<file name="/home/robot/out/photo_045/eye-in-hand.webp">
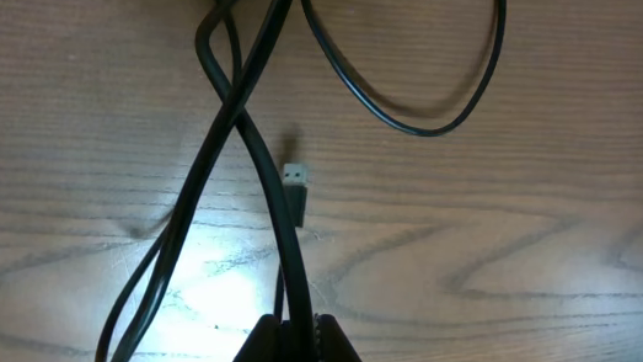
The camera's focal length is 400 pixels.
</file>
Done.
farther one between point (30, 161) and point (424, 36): point (424, 36)
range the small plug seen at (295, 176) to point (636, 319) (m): 0.331
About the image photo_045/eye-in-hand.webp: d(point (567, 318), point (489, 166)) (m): 0.158
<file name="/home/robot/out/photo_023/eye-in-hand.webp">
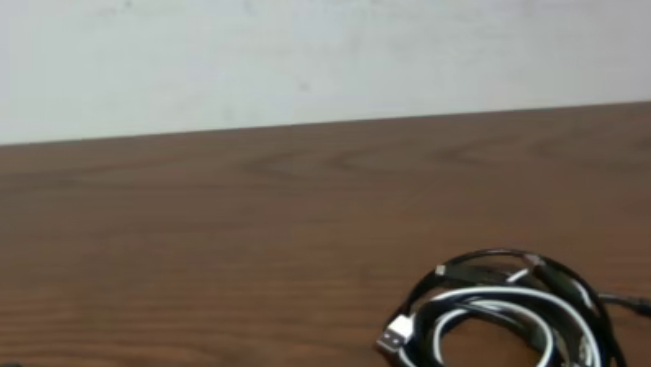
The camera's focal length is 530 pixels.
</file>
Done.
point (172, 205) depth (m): 0.470
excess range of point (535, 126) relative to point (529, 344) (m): 0.271
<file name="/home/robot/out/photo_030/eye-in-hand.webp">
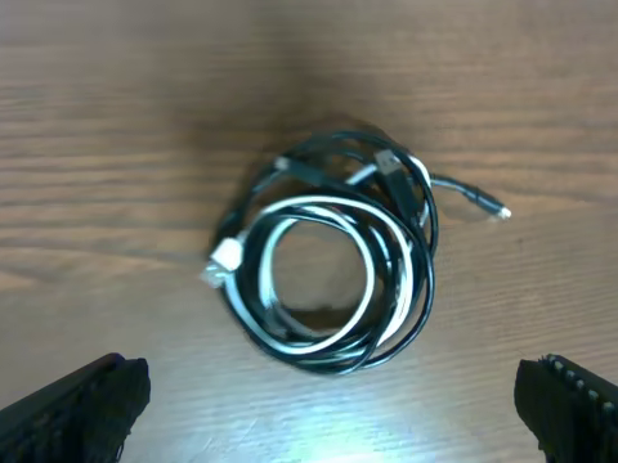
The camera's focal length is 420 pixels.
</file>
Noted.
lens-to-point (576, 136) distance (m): 0.272
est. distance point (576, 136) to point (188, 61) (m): 0.258
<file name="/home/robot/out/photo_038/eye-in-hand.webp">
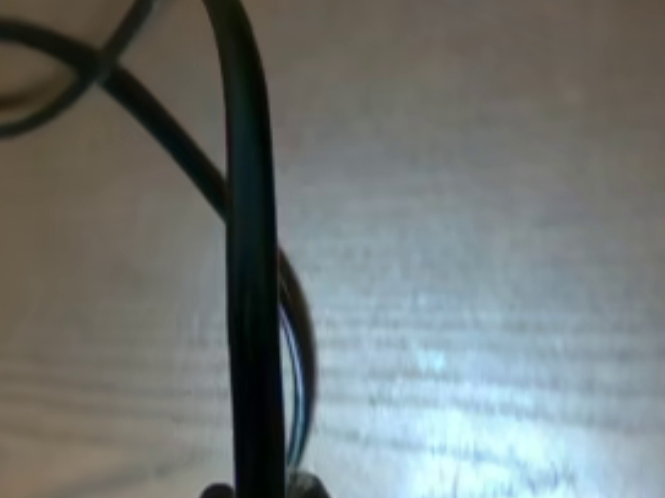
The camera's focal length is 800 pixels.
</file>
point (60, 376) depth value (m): 0.251
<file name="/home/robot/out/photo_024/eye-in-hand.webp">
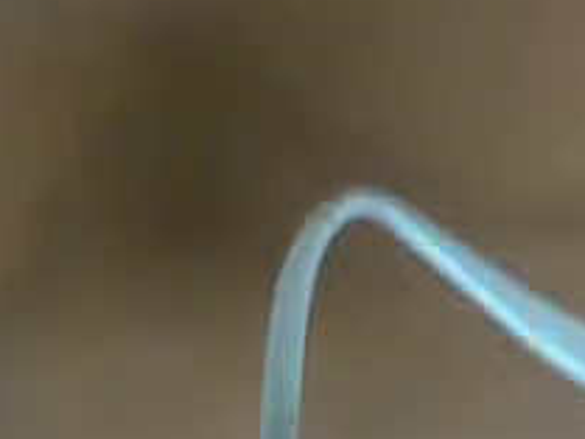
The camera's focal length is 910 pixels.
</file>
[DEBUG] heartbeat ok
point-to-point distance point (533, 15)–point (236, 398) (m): 0.132
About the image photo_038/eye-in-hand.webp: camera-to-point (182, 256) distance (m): 0.227
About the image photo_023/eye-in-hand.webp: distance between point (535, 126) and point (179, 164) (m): 0.382
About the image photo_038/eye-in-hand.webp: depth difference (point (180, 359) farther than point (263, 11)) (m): 0.037
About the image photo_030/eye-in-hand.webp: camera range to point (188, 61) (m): 0.259
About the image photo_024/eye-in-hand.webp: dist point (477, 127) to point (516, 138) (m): 0.011
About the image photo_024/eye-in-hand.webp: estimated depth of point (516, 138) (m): 0.246
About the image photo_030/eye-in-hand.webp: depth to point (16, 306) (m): 0.238
